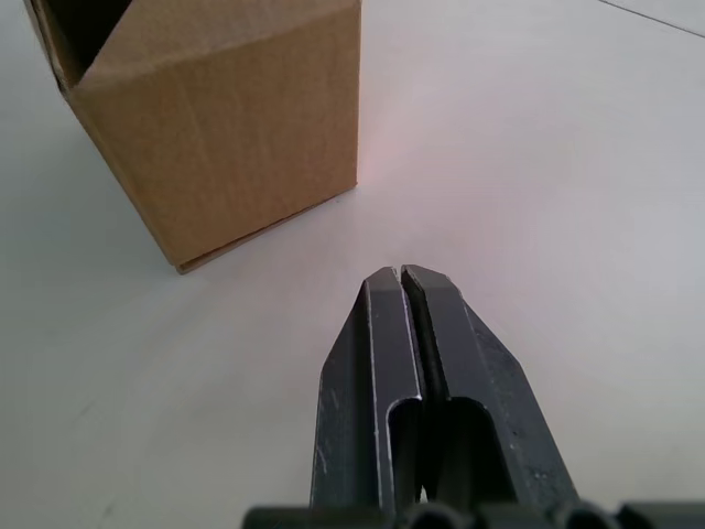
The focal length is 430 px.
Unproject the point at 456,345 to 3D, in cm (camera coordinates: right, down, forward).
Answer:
(1.6, 1.3, 6.6)

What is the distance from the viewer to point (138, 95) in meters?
0.089

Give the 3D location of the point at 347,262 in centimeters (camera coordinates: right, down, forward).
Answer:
(-0.1, 0.0, 13.4)

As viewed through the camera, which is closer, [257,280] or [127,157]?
[127,157]

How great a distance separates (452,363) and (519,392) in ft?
0.034

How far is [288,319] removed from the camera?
12.4cm

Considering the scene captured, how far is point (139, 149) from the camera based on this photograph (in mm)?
99

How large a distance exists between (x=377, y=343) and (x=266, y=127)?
74 mm

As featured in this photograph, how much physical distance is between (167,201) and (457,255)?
0.085 metres

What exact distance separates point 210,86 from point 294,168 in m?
0.039

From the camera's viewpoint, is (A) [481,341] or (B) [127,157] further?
(B) [127,157]

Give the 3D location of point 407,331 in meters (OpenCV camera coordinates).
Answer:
(0.009, 0.011, 0.069)

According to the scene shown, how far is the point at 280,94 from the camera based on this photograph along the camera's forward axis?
0.357 feet

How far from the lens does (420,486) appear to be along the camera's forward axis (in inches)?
2.55

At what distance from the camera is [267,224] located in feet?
0.471

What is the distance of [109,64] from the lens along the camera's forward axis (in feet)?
0.278

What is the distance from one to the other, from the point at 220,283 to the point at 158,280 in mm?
20

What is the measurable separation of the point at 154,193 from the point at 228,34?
4.4cm

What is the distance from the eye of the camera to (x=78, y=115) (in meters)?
0.086

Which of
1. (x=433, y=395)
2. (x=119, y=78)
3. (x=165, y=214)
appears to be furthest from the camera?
(x=165, y=214)

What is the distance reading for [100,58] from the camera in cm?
8.4

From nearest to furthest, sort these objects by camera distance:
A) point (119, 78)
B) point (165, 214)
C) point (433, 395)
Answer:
point (433, 395), point (119, 78), point (165, 214)

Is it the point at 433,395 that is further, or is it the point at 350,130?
the point at 350,130
